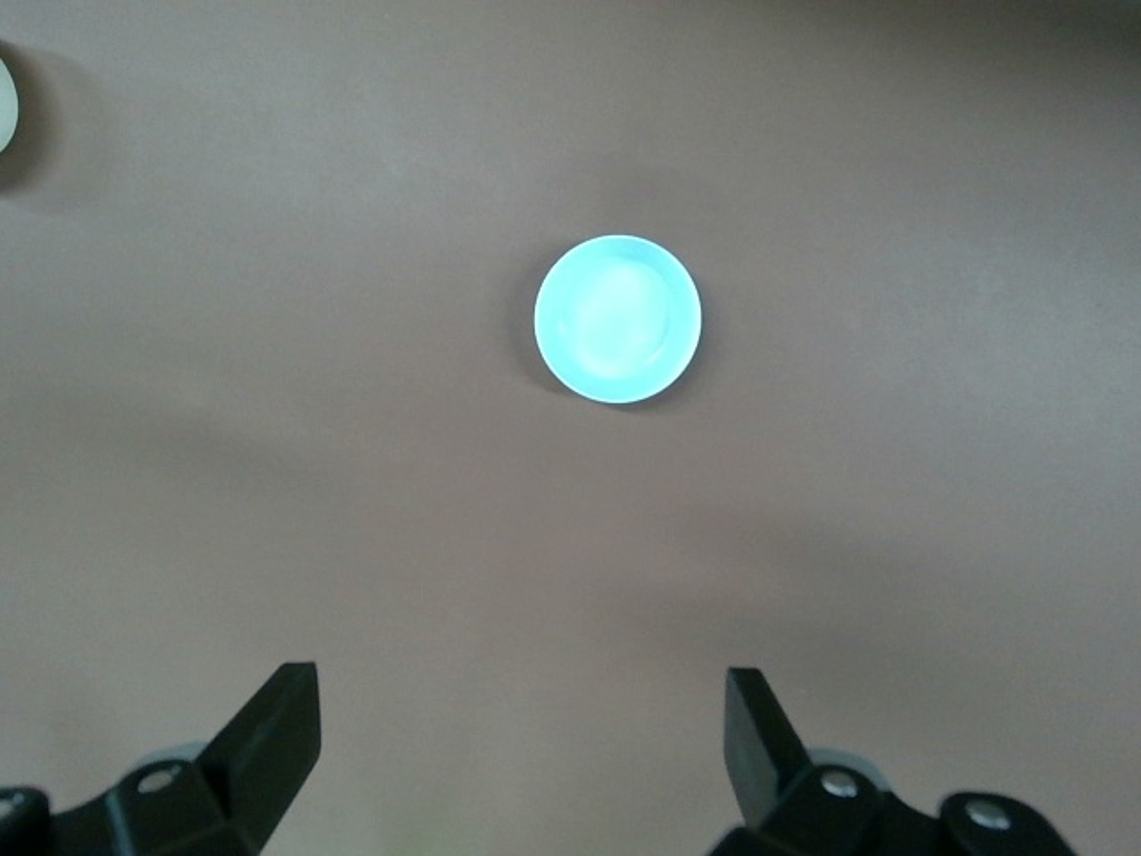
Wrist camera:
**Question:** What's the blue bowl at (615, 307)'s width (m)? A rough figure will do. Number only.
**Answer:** 0.12

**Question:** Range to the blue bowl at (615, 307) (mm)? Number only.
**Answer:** 533

